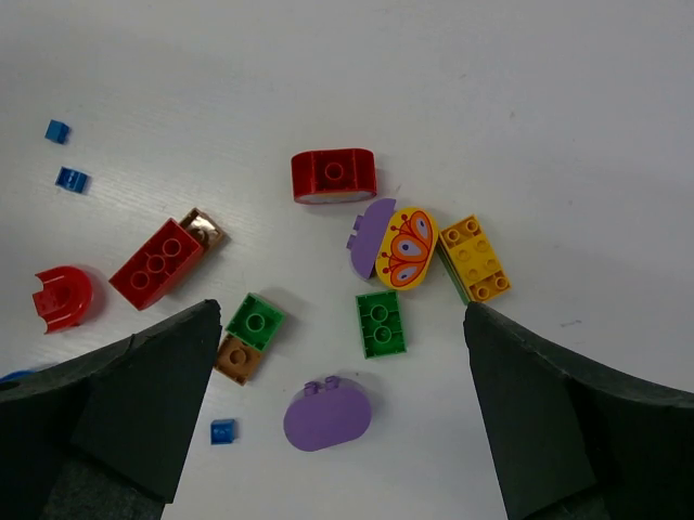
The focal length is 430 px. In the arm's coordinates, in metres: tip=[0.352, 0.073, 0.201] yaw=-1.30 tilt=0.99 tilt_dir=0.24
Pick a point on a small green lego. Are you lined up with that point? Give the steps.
Small green lego: pixel (376, 308)
Where the gripper would land if lowered straight down: (339, 307)
Gap right in the image ≈ 0.028 m
Gap up in the image ≈ 0.000 m
Image right, in the arm's axes = (cos(yaw), sin(yaw)) = (cos(-1.30), sin(-1.30)) = (0.267, -0.964)
Image up, in the arm's axes = (-sin(yaw), cos(yaw)) = (0.964, 0.267)
Move = gap right × image right + gap up × image up = 0.028 × (0.267, -0.964) + 0.000 × (0.964, 0.267) = (0.007, -0.027) m
Goal = tip + move = (0.352, 0.073) + (0.007, -0.027) = (0.359, 0.046) m
Distance to move = √(0.007² + (-0.027)²) = 0.028 m
Lined up (within 0.02 m)? 0.028 ≥ 0.02, so no
